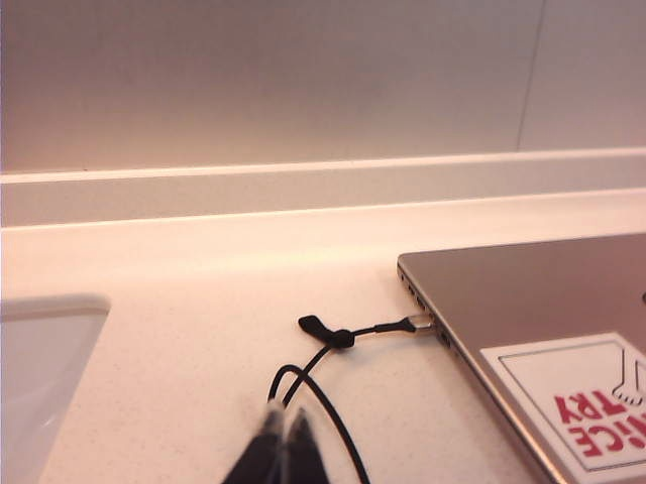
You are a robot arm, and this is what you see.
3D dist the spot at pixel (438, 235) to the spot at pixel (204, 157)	26 cm
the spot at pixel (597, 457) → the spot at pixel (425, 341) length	12 cm
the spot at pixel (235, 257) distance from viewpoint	42 cm
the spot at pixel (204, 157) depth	49 cm
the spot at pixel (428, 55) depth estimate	49 cm
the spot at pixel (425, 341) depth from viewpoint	31 cm
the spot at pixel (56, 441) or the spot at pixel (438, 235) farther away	the spot at pixel (438, 235)
